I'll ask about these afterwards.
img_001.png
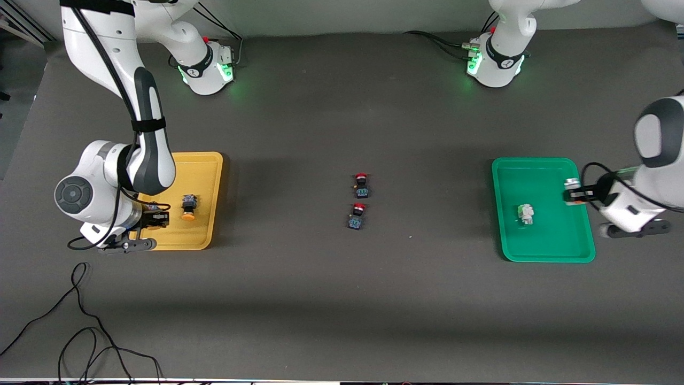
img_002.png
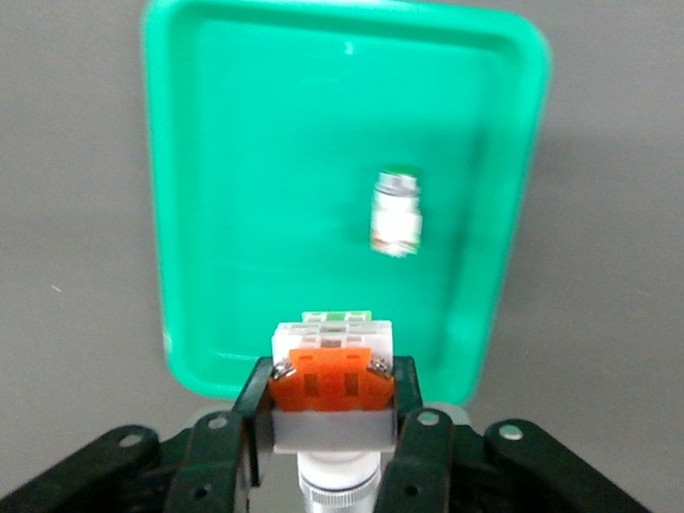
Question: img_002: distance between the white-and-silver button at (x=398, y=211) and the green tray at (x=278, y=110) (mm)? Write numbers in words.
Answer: One hundred fourteen millimetres.

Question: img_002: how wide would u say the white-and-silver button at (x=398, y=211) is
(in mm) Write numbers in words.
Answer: Thirty-five millimetres.

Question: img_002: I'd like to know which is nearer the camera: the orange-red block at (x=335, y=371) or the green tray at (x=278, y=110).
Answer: The orange-red block.

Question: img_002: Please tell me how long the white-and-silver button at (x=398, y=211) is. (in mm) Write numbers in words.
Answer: Sixty-one millimetres.

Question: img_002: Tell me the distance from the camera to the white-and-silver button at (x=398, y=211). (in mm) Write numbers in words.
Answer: Three hundred forty millimetres.

